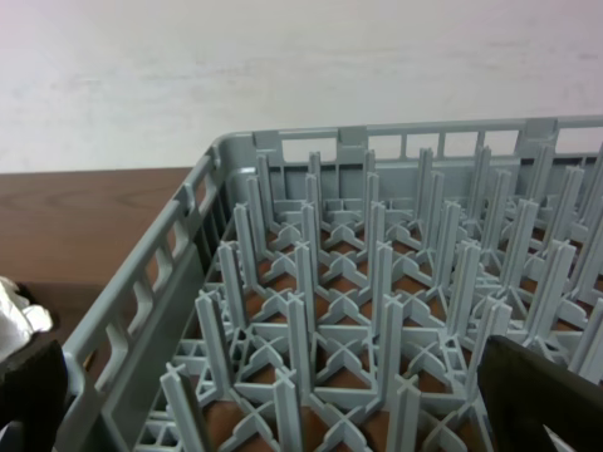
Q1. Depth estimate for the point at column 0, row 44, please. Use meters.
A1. ~0.563 m.

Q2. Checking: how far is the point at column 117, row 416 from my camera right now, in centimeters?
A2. ~21.9 cm.

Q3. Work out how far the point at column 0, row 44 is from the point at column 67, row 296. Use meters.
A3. ~0.443 m.

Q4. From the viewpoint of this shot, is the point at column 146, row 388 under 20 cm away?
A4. No.

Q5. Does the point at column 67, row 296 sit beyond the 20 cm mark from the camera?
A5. Yes.

